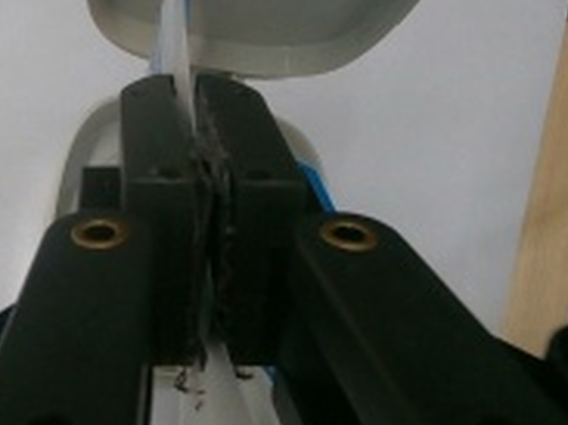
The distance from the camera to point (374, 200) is 31.5 centimeters.
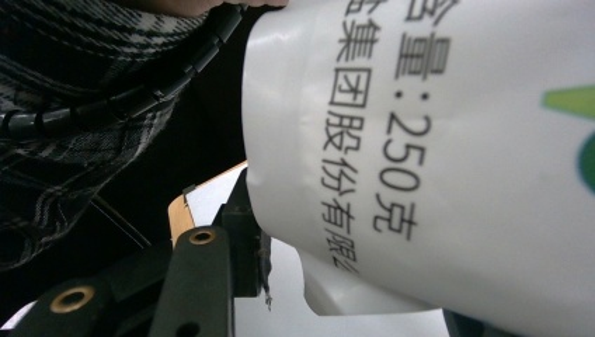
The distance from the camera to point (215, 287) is 6.3 centimeters.
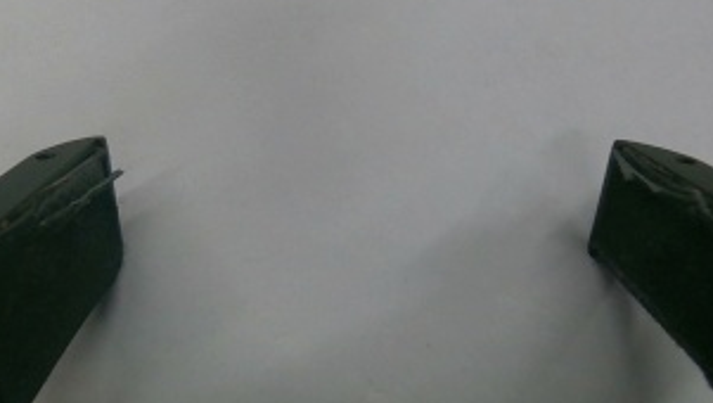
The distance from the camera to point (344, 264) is 11.6 centimeters.
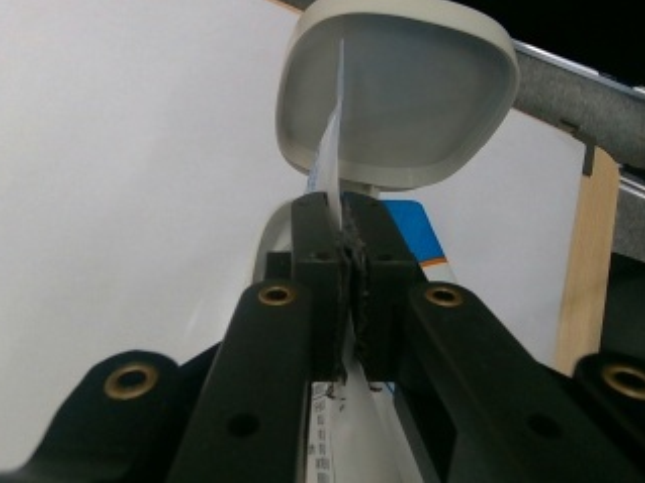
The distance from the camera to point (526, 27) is 127.8 centimeters.
